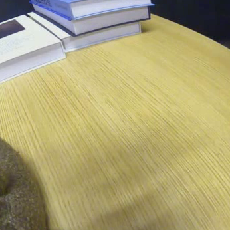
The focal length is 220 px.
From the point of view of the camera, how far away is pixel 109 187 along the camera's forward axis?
0.175 m

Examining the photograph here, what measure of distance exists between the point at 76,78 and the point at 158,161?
0.542 ft

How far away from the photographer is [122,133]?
0.719 ft

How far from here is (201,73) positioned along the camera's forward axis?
0.295 metres

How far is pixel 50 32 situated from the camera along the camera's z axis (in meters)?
0.337

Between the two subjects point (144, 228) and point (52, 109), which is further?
point (52, 109)

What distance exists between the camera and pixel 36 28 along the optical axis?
0.356 meters

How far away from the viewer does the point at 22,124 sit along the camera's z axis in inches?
9.17

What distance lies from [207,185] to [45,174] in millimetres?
150

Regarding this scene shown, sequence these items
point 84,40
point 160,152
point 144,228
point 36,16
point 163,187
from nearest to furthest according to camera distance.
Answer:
point 144,228 < point 163,187 < point 160,152 < point 84,40 < point 36,16

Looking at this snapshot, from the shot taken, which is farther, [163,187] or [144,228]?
[163,187]

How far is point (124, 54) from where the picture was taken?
12.91 inches

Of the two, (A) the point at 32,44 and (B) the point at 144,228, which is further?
(A) the point at 32,44

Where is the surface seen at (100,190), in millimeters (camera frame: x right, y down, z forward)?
(-10, 71, 173)

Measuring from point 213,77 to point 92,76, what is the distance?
0.577ft

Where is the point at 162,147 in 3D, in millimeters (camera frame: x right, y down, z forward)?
(47, 33, 207)

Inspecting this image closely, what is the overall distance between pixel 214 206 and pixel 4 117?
0.254 meters

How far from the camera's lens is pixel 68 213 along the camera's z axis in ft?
0.511

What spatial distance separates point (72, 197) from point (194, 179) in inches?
4.33

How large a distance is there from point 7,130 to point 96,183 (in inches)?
5.00

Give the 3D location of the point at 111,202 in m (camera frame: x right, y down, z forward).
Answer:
(0.001, 0.080, 0.164)

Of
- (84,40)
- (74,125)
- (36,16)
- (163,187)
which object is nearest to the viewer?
(163,187)

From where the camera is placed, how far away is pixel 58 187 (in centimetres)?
17.4
